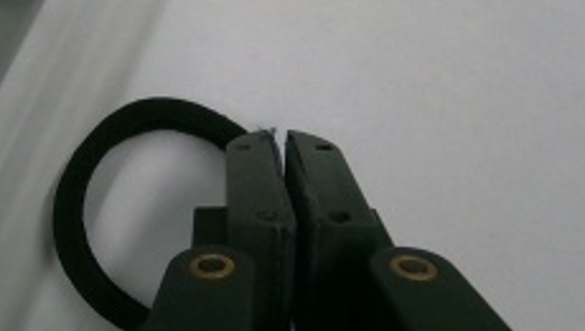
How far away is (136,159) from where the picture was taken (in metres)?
0.113

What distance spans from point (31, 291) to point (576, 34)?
14.2 centimetres

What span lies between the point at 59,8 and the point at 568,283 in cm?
12.8

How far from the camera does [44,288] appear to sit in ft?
0.337

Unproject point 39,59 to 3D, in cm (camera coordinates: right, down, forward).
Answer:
(-5.5, -2.3, 11.3)

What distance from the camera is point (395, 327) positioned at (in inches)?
2.55

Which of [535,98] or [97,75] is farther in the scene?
[535,98]

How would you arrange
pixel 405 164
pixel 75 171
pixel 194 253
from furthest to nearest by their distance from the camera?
1. pixel 405 164
2. pixel 75 171
3. pixel 194 253

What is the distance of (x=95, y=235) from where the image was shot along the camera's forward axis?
0.107 metres

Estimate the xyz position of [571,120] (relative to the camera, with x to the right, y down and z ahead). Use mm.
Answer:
(66, -11, 140)

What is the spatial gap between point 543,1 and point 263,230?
0.363ft

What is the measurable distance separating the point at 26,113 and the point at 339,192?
0.227 ft

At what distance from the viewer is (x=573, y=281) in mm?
129

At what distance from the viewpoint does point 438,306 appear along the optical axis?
6.6cm

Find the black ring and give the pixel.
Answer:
(110, 207)

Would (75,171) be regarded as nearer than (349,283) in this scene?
No

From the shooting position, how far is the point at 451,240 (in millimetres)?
125

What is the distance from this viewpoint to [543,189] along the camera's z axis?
13.3cm
